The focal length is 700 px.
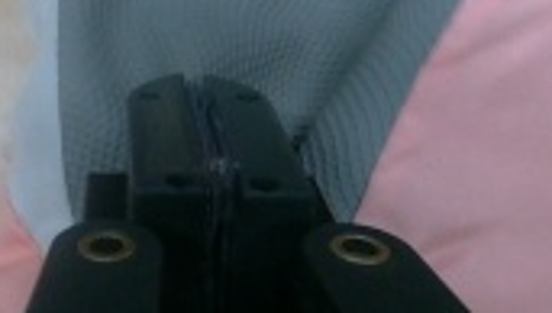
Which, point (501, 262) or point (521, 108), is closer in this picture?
point (501, 262)

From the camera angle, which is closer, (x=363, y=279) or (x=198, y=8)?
(x=363, y=279)

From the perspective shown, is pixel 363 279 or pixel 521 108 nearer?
pixel 363 279

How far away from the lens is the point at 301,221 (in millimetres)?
82

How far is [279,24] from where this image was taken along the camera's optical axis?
6.64 inches

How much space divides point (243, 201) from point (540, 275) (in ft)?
0.296

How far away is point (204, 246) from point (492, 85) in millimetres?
111

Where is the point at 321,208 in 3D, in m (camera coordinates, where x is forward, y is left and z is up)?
(0.089, -0.005, -0.006)

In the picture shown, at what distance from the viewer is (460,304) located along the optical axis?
69 mm

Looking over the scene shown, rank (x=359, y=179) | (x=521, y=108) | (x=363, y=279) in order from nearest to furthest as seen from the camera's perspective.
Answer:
(x=363, y=279) < (x=359, y=179) < (x=521, y=108)

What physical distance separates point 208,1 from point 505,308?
8.9 centimetres

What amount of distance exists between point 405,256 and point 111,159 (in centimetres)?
6.3

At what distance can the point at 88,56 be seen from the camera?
0.143 meters

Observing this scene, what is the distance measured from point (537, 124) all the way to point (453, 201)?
31mm

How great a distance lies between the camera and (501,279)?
14.8 cm

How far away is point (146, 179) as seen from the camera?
0.270 ft

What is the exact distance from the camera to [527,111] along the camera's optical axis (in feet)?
0.566

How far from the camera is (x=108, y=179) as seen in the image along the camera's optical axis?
0.096 metres

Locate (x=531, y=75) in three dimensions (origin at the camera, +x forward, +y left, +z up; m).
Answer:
(0.177, -0.057, 0.019)

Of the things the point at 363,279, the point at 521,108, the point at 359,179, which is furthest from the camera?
the point at 521,108

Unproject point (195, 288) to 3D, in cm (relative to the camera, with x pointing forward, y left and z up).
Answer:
(8.2, 1.0, -1.5)

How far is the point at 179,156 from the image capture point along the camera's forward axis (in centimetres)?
8.8
